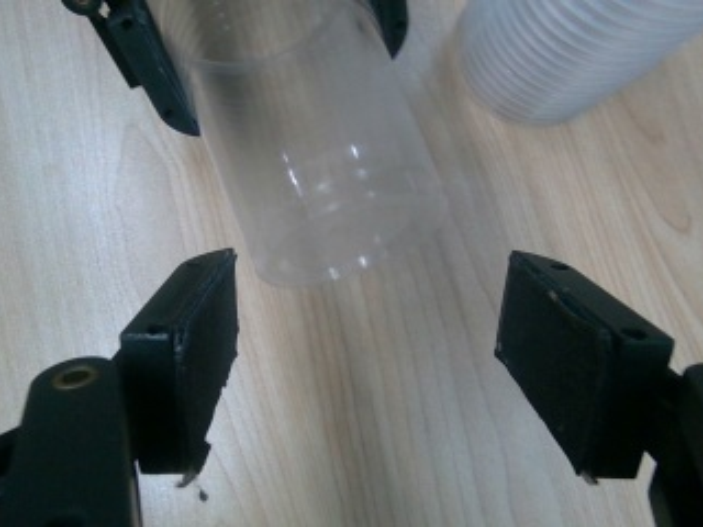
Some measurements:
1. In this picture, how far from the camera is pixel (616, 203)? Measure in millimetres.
216 mm
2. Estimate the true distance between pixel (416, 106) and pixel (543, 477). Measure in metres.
0.16 m
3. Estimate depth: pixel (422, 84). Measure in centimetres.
21 cm
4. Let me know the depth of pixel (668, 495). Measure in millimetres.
67 mm
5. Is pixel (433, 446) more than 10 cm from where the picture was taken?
yep
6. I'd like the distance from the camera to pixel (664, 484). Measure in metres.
0.07 m
